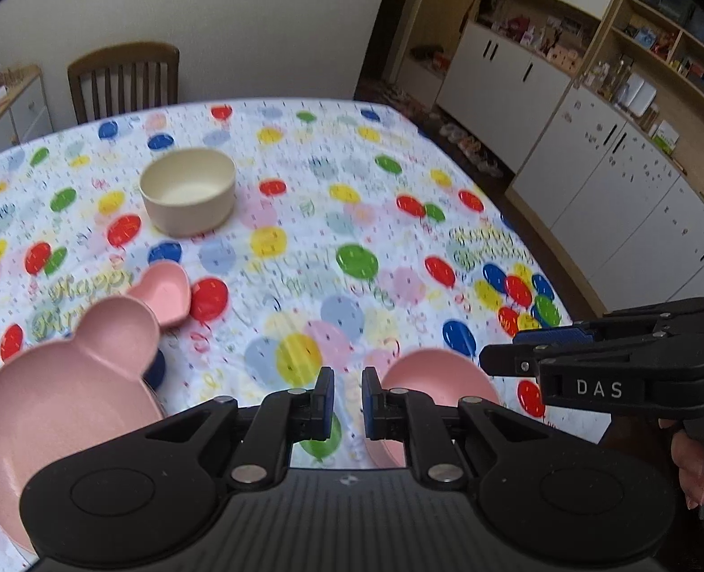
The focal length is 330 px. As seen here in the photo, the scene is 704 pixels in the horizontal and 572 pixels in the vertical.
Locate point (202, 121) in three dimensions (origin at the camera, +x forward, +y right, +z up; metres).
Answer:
(0.487, -0.257, 0.286)

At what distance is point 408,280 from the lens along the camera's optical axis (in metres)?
0.38

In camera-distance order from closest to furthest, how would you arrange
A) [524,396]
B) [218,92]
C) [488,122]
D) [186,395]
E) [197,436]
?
[197,436], [186,395], [524,396], [218,92], [488,122]

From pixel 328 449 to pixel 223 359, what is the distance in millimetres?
119

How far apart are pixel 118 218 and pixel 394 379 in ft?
1.18

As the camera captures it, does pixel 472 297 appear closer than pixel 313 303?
No

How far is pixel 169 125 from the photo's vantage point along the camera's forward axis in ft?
1.52

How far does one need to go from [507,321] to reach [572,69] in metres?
2.15

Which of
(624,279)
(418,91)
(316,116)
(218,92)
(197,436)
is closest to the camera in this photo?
(197,436)

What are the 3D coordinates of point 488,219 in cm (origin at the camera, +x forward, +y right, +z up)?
(50.0, 21.8, 10.8)

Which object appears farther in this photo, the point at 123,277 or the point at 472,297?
the point at 472,297

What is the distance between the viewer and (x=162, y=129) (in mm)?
454

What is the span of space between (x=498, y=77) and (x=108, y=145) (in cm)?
234.3

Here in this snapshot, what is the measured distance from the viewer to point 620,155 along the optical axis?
1.27 metres

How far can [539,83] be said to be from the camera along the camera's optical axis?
1.58 meters

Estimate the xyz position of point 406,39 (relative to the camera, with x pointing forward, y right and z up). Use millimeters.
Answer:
(2446, 506, 2270)

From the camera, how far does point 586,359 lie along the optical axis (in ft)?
0.36

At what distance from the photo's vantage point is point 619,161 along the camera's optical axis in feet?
4.22

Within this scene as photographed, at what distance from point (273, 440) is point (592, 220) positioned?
2.08 meters

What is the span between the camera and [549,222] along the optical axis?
183.8 centimetres

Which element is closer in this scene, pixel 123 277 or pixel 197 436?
pixel 197 436

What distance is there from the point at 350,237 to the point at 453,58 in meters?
2.56

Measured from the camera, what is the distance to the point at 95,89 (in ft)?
2.53
